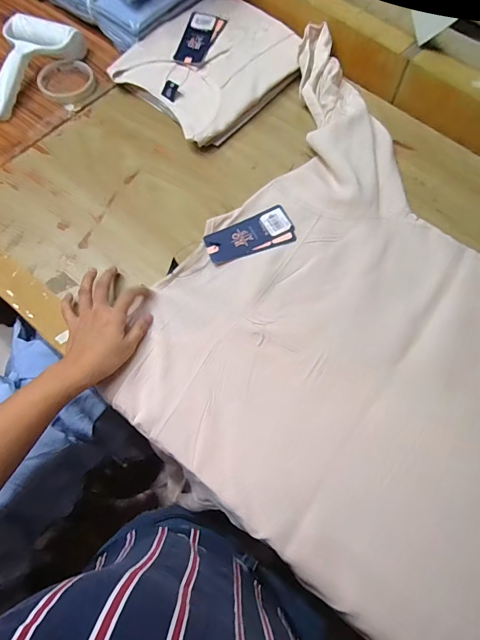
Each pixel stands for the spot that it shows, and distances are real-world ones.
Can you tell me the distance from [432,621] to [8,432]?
0.440 meters

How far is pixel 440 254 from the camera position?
0.494 metres

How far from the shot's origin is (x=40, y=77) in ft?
2.167

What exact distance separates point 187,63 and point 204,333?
17.00 inches

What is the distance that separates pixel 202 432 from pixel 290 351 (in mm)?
138

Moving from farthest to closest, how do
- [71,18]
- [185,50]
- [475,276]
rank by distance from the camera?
[71,18] → [185,50] → [475,276]

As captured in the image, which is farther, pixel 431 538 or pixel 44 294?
pixel 44 294

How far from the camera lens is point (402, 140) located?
22.93 inches

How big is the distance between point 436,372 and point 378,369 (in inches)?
2.70

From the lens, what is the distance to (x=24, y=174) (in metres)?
0.574

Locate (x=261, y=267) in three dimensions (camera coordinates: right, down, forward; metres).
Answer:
(0.029, -0.066, 0.495)

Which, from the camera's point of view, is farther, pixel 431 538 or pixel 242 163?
pixel 242 163

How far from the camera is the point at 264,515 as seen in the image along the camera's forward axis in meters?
0.381

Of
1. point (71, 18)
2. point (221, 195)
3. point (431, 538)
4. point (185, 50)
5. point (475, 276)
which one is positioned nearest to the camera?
point (431, 538)

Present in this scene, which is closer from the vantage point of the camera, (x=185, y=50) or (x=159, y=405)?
(x=159, y=405)

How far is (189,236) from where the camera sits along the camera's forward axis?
0.529 metres

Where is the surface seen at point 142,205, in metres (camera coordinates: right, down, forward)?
(-0.134, -0.157, 0.550)

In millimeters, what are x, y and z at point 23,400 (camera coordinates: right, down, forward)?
(-205, 79, 370)

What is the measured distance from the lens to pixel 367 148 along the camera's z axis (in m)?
0.542

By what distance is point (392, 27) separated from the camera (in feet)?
1.905

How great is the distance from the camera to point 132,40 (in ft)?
2.092

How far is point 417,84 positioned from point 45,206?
0.568m

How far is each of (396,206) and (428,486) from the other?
363 mm
